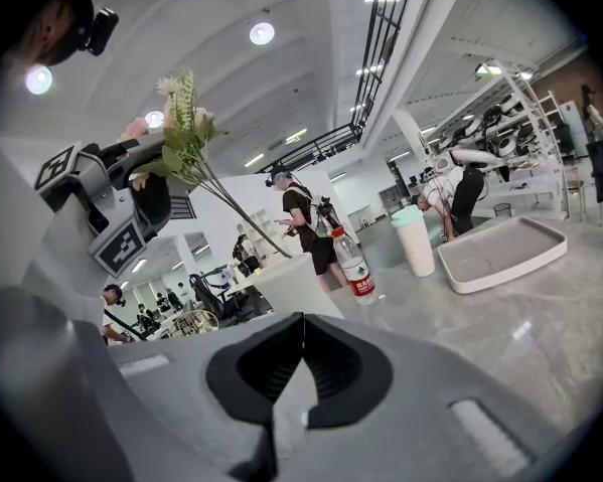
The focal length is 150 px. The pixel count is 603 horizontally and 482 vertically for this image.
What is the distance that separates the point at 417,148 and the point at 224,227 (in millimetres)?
4924

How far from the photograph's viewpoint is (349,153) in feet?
15.61

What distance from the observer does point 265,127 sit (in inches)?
231.93

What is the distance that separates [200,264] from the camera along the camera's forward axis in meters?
4.45

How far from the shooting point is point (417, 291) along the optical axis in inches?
13.03

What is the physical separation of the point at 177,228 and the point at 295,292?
15.665 feet

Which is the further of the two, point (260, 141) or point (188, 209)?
point (260, 141)

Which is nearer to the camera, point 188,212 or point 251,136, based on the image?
point 188,212

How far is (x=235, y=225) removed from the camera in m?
3.94

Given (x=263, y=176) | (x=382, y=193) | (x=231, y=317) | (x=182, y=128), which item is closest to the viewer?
(x=182, y=128)

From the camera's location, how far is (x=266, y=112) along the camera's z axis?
509.9 cm

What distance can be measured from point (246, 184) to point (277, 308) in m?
4.20

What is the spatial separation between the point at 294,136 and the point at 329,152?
3.41 metres

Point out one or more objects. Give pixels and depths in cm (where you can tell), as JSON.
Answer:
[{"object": "water bottle", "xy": [352, 266]}, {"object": "vase", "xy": [287, 285], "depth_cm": 15.4}]

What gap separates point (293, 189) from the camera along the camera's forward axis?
1339 millimetres

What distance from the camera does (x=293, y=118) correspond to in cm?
596.3

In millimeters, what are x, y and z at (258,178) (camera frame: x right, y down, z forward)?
(-1137, -1640, 3745)

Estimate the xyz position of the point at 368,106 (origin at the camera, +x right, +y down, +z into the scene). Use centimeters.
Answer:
(187.2, -373.7, 316.8)
